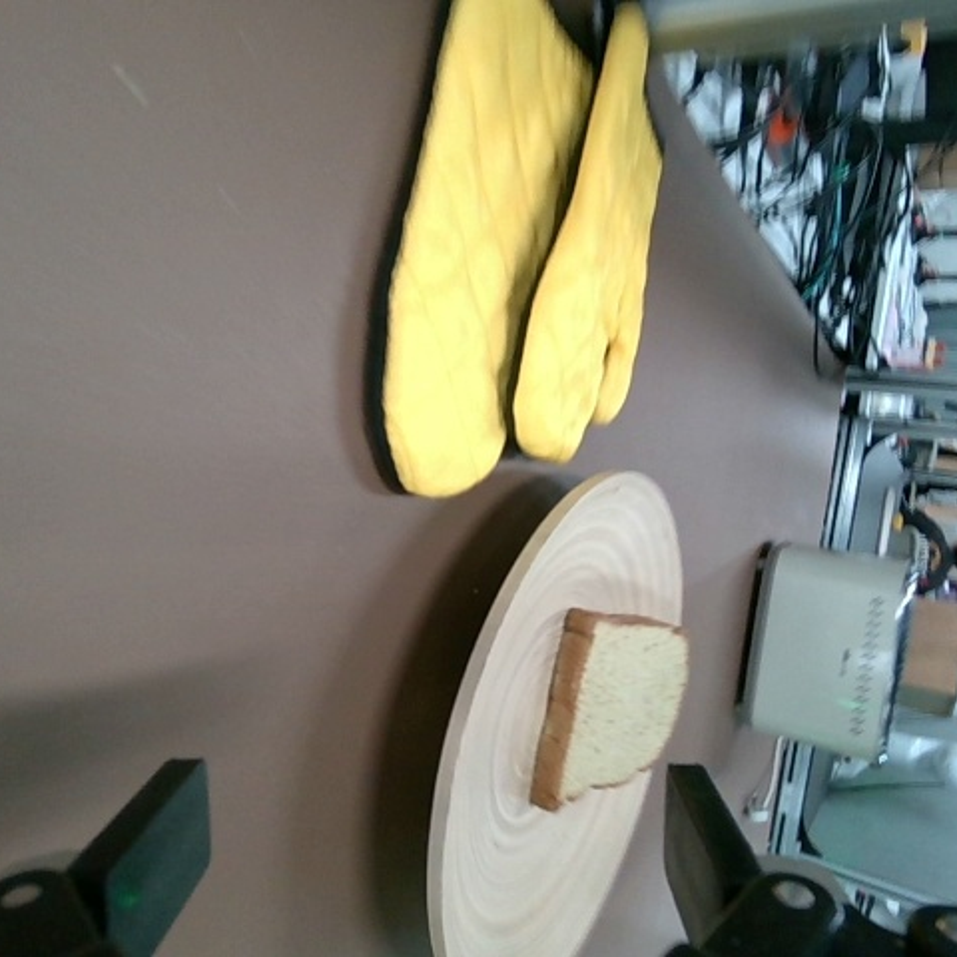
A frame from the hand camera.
whats the distance gripper tips -> the bread at (617, 686)
(1) 0.286 meters
(2) 0.478 meters
=> (1)
